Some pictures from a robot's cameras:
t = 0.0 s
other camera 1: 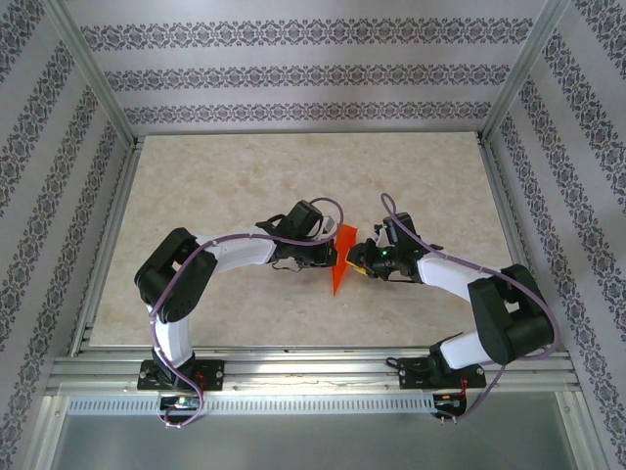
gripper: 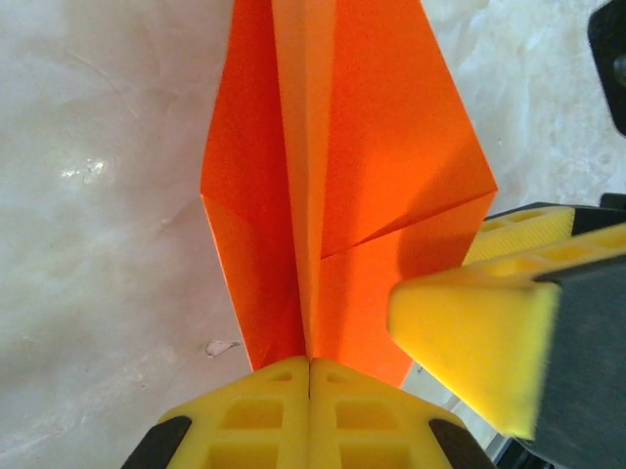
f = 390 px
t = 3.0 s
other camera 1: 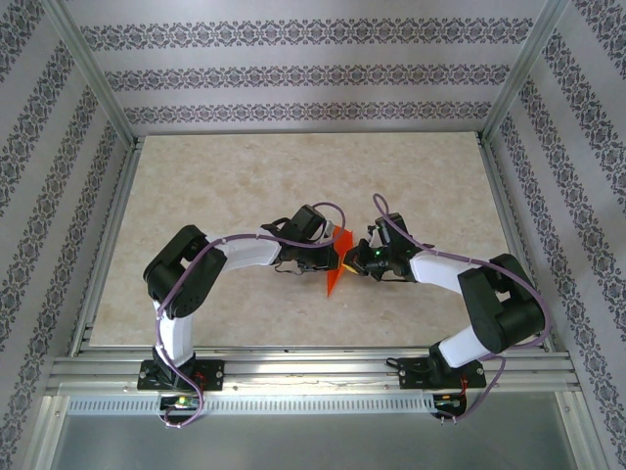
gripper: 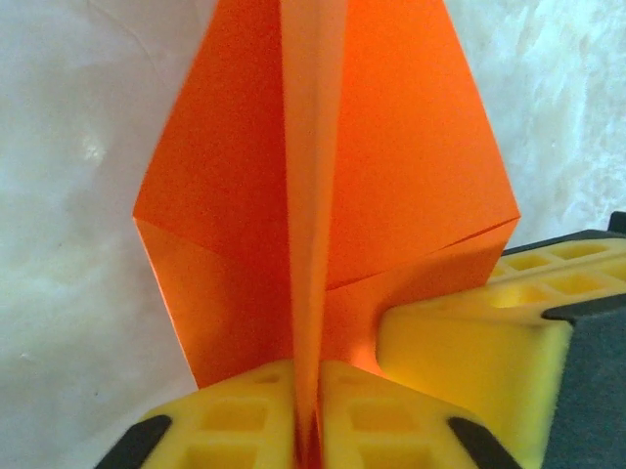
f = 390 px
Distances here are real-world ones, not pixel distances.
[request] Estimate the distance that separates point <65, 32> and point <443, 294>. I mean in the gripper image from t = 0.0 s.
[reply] roughly 109 millimetres
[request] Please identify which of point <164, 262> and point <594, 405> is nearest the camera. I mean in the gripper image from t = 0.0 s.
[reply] point <594, 405>
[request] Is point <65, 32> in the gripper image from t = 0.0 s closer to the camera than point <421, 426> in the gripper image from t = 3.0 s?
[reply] no
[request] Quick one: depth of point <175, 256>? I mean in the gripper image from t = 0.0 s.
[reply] roughly 116 millimetres
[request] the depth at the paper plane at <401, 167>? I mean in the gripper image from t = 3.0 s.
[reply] roughly 88 millimetres
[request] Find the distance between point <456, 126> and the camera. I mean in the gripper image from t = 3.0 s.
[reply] roughly 89 millimetres
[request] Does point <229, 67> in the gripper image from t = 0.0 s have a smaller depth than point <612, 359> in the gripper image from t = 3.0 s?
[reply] no
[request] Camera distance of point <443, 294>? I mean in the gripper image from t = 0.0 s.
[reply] roughly 87 millimetres
